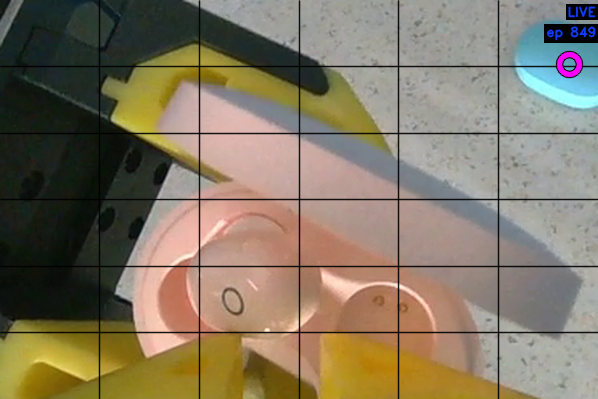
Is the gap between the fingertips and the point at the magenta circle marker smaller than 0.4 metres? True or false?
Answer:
true
